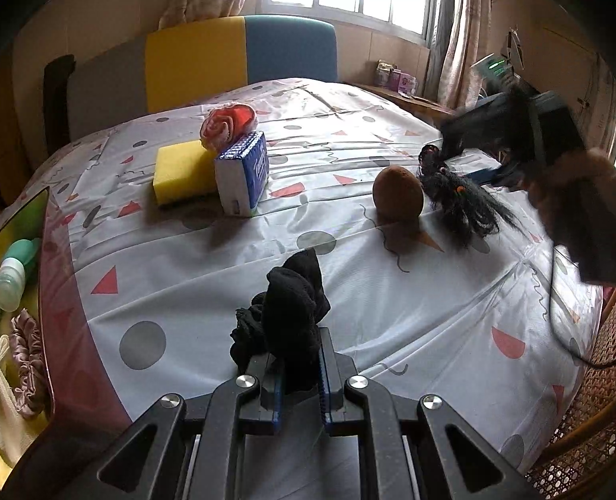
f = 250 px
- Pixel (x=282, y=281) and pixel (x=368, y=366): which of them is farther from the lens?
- pixel (x=368, y=366)
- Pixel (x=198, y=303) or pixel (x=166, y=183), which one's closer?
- pixel (x=198, y=303)
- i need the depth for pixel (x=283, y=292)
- 7.8 centimetres
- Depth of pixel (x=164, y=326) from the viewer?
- 11.5 centimetres
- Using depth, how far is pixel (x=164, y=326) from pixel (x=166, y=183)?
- 12.3 centimetres
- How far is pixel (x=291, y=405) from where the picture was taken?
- 9.5 centimetres
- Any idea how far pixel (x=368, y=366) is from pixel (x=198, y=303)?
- 10.1 centimetres
